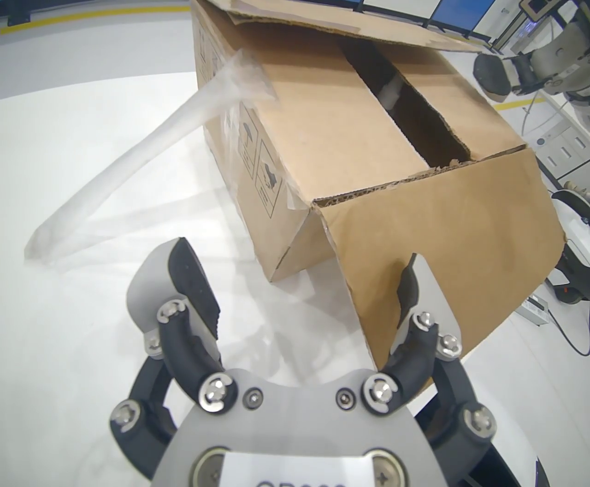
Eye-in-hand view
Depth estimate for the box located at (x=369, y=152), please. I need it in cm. About 15.1 centimetres.
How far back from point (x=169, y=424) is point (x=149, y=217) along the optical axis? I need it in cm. About 18.1 centimetres.
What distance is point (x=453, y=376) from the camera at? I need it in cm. About 7.0 centimetres.
